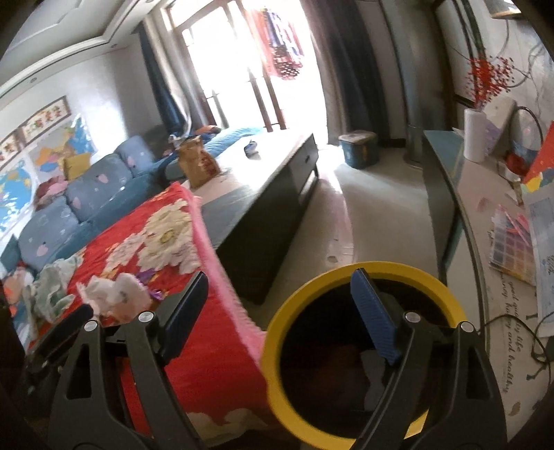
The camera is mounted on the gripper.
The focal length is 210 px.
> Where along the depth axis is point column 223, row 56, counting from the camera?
Point column 223, row 56 sits about 204.0cm away.
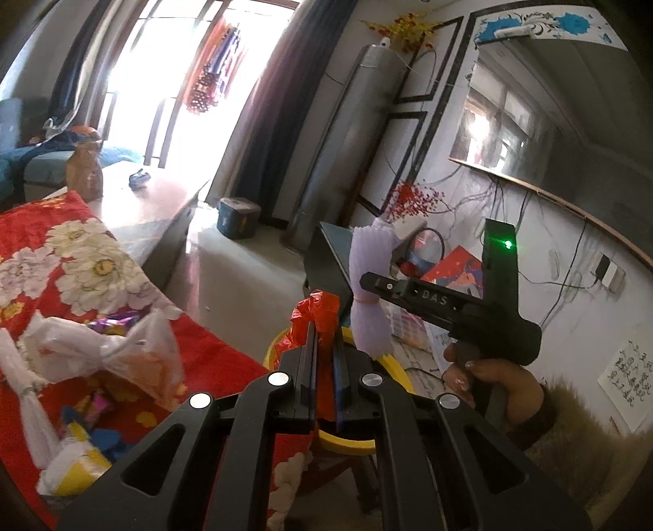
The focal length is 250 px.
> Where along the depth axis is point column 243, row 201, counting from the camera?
Point column 243, row 201 sits about 190.4cm away.
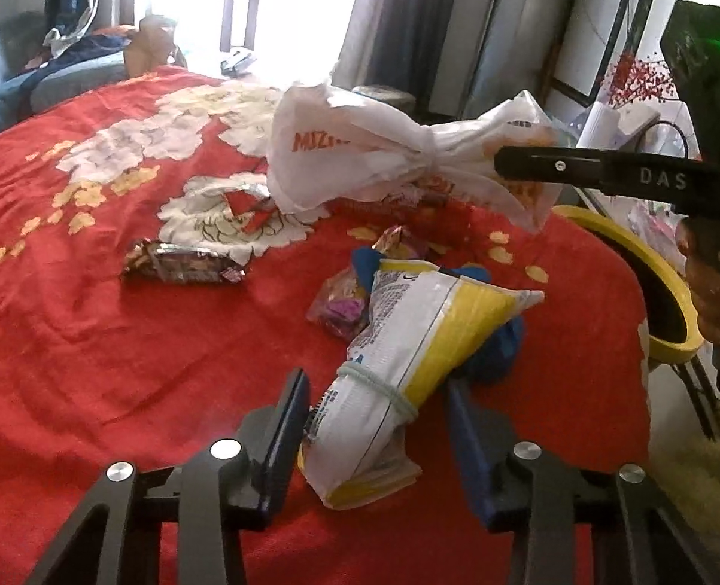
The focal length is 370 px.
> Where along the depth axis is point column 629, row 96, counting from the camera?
Point column 629, row 96 sits about 80.0cm away.
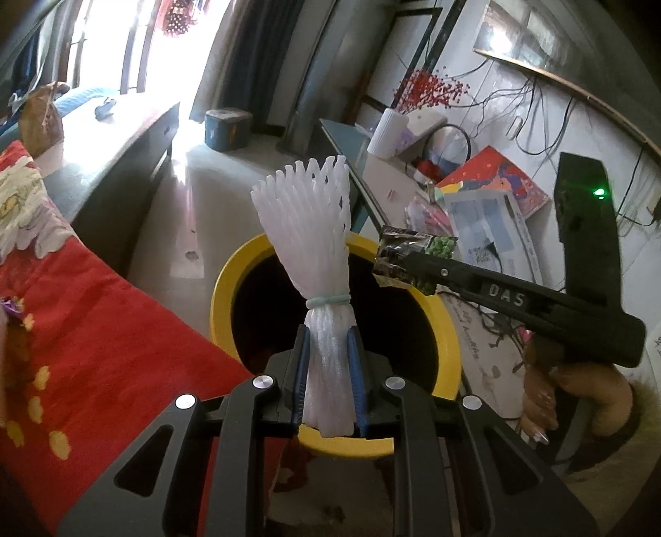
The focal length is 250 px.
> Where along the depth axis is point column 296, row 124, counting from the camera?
Point column 296, row 124 sits about 153.0cm away.
